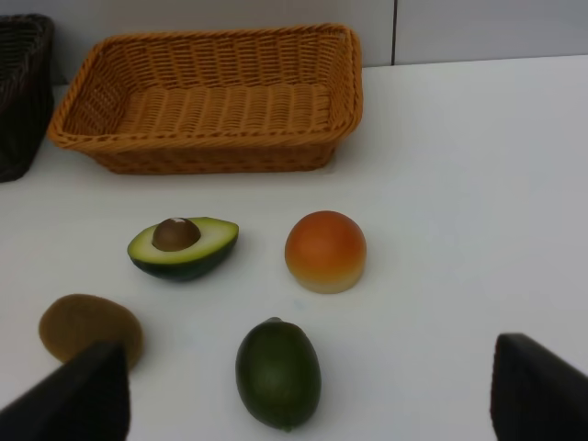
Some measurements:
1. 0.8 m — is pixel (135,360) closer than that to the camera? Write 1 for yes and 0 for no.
1
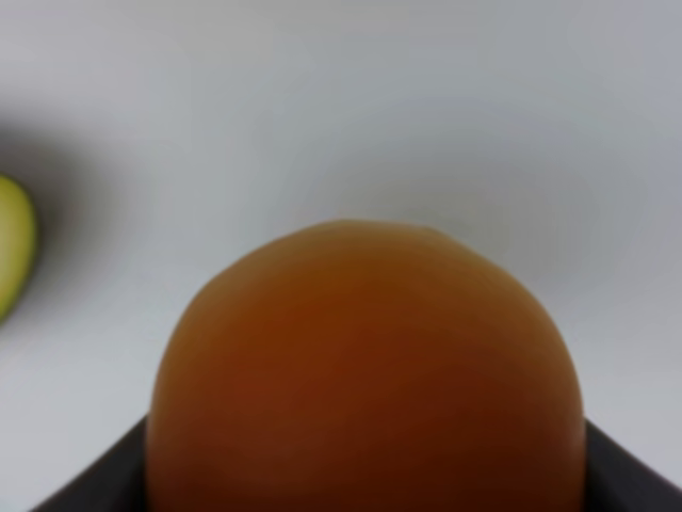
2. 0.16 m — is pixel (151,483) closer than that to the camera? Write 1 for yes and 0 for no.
1
